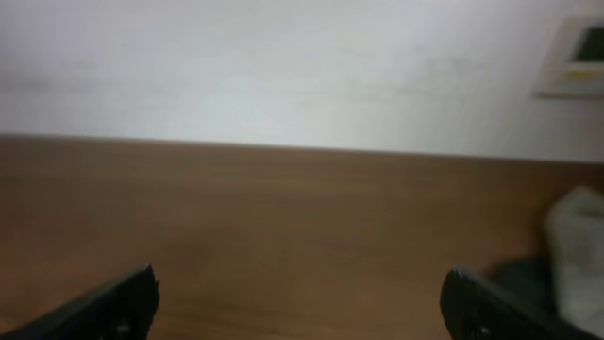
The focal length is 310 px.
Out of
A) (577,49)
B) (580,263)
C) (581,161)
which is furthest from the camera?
(581,161)

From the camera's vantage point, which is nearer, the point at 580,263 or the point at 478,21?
the point at 580,263

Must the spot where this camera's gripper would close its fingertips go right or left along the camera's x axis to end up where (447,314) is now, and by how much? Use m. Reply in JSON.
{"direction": "right", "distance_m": 0.045}

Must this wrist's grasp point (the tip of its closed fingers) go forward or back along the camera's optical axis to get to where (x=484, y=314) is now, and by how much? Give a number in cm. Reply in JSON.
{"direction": "back", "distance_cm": 2.1}

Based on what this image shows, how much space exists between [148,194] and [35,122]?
0.43 metres

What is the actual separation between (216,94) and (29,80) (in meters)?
0.42

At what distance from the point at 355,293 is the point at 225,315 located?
157mm

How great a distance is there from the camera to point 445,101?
1.881ft

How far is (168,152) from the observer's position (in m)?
0.66

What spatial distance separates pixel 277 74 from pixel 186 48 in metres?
0.18

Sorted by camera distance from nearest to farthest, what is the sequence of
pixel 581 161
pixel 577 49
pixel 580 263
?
pixel 580 263
pixel 577 49
pixel 581 161

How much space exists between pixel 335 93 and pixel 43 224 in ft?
1.78

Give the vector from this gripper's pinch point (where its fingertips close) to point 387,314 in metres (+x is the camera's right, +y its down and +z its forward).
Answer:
(0.102, 0.132, 0.257)

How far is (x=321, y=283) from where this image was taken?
38.7cm

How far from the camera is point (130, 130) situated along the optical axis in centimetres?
70.1

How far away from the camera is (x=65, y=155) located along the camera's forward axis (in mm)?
657

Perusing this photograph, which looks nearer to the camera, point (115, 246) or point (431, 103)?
point (115, 246)

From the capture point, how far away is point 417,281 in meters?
0.39

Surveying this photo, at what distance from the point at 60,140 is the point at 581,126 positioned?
109.9 centimetres

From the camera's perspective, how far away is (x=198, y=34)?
0.56 metres

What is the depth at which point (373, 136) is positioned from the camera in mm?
632

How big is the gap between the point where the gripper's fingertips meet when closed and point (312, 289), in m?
0.31

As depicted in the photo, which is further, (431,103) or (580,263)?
(431,103)

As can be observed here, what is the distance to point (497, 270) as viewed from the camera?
39.6 cm

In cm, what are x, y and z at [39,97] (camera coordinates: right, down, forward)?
(-58.5, -16.0, 68.2)

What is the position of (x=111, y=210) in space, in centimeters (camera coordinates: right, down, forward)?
(-31.4, 6.9, 50.9)

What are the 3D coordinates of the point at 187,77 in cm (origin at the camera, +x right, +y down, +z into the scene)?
(-22.4, -18.2, 61.2)
